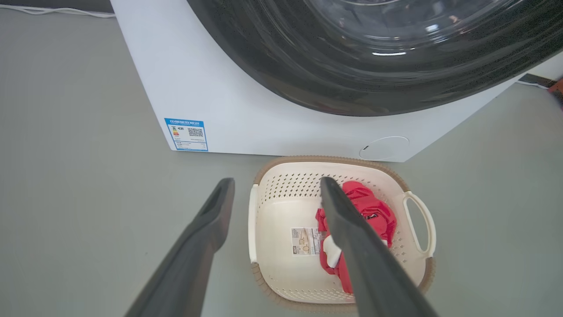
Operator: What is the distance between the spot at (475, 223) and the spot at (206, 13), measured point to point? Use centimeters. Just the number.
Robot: 75.7
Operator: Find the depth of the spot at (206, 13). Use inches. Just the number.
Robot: 7.6
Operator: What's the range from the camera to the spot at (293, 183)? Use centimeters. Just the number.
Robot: 43.2
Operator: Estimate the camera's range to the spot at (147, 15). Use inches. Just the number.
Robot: 8.5
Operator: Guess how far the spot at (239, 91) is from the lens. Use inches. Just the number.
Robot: 12.4
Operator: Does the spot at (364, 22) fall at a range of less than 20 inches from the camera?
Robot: Yes
